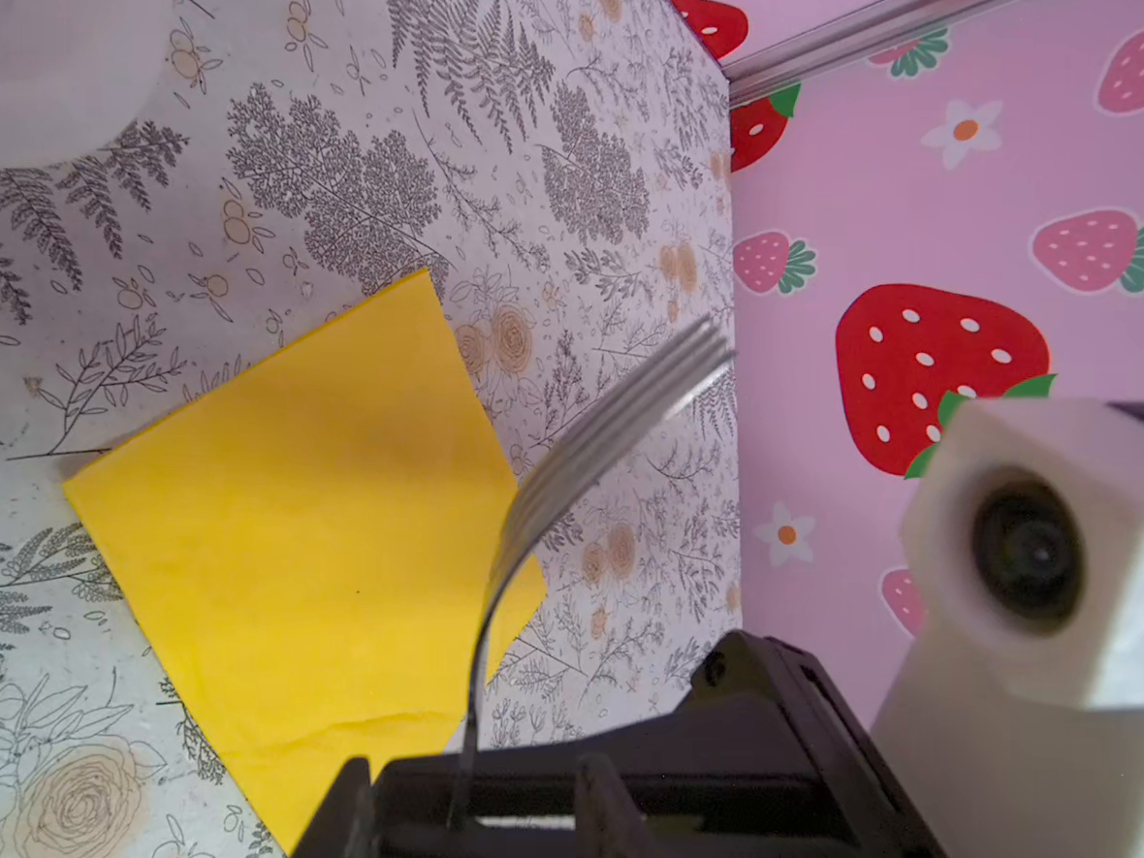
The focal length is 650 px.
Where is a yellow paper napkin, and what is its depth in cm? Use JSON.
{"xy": [289, 520], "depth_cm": 27.1}
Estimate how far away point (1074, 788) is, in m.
0.091
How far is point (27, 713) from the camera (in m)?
0.203
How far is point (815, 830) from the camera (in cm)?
11.6
